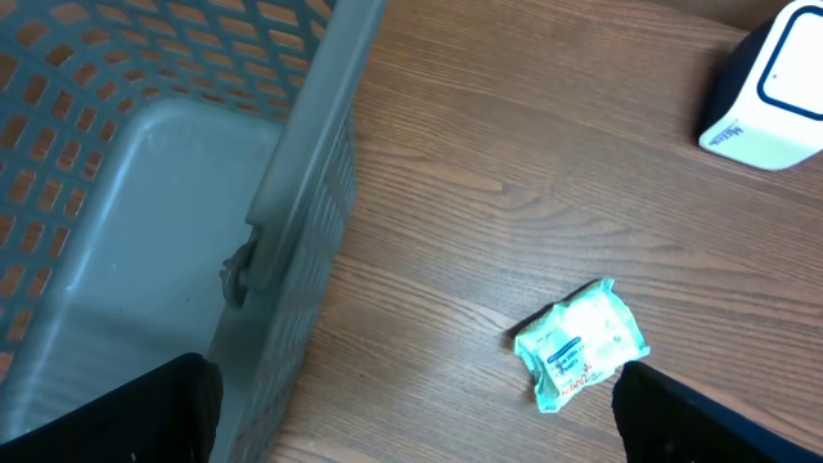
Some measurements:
how about the grey basket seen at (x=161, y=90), up or down from the gripper's centerline in the gripper cam? Use a full sentence. Answer: In the camera picture, the jaws need to travel toward the grey basket by going up.
lateral offset of the packet from the gripper fingers? Use a full sentence. Answer: Centering the tool tip on the packet calls for a sideways translation of 14.9 cm to the right.
Compute the lateral displacement of the grey basket from the center of the fingertips. Use a full sentence. Answer: The off-center distance of the grey basket from the gripper centerline is 23.6 cm to the left.
From the camera, how far is the packet? Use a full sentence. Answer: The range from the camera to the packet is 36.7 cm.
The grey basket — how far ahead of the fingertips along the approach axis? Use a full sentence. Answer: The grey basket lies ahead of the gripper tips, along the gripper axis, by 33.6 cm.
